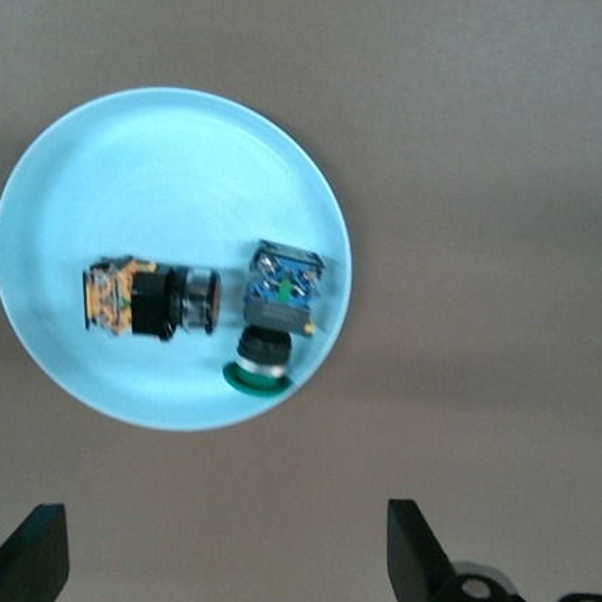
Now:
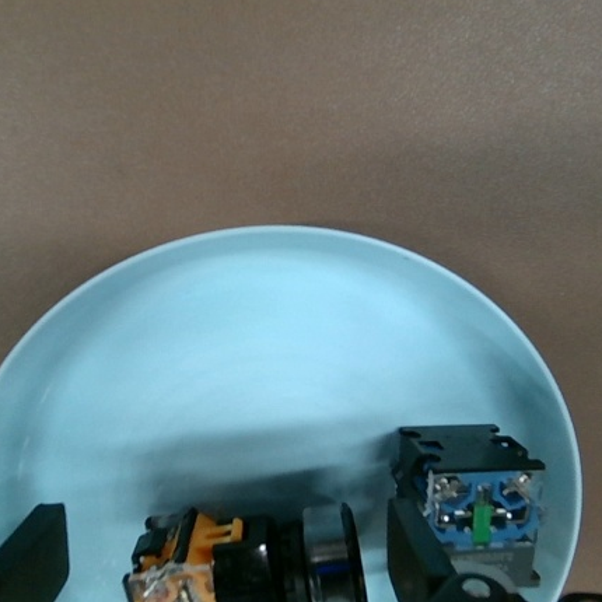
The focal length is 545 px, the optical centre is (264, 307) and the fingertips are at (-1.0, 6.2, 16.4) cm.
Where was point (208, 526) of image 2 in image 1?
[136, 263]
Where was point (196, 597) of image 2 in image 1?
[121, 292]
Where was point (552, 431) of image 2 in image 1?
[341, 259]
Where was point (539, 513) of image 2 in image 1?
[317, 295]
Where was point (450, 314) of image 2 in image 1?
[303, 180]
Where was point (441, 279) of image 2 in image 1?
[301, 158]
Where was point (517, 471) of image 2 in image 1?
[308, 265]
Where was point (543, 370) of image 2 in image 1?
[342, 224]
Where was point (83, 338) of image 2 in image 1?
[86, 136]
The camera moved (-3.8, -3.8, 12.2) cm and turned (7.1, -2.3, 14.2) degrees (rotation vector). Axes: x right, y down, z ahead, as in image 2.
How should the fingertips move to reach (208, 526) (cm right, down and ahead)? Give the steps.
In image 1: (136, 263)
Lens distortion: small
With the camera's turn undone = (136, 263) rotated by (-7.1, 2.3, -14.2) degrees = (160, 360)
Shift in y = 360 - 526 = -166 px
Pixels from centre = 360 - 307 = 53 px
Depth = (focal length · move down - pixels from centre · move ahead) / shift = (545 · (-3.8) - 53 · 12.2) / (-166) = (-2071 - 646.6) / (-166) = -2717.6 / (-166) = 16.4 cm
Right of the camera = (x - centre x) · depth / focal length = (208 - 264) · 16.4 / 545 = -1.7 cm
Down from the camera = (y - centre y) · depth / focal length = (526 - 307) · 16.4 / 545 = 6.6 cm
Offset = (right, down, depth) - fingertips = (-1.7, 6.6, 16.4) - (-1.0, 6.2, 16.4) = (-0.7, 0.4, 0.0) cm
If I closed now, would that point be between the fingertips? yes
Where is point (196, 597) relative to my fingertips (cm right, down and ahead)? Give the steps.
In image 1: (121, 292)
Lens distortion: small
With the camera's turn undone = (121, 292) rotated by (-7.1, 2.3, -14.2) degrees = (152, 392)
Shift in y = 392 - 597 = -205 px
Pixels from centre = 392 - 307 = 85 px
Depth = (focal length · move down - pixels from centre · move ahead) / shift = (545 · (-3.8) - 85 · 12.2) / (-205) = (-2071 - 1037) / (-205) = -3108 / (-205) = 15.2 cm
Right of the camera = (x - centre x) · depth / focal length = (196 - 264) · 15.2 / 545 = -1.9 cm
Down from the camera = (y - centre y) · depth / focal length = (597 - 307) · 15.2 / 545 = 8.1 cm
Offset = (right, down, depth) - fingertips = (-1.9, 8.1, 15.2) - (-1.0, 6.2, 16.4) = (-0.9, 1.9, -1.2) cm
If I closed now, would that point be between the fingertips? no
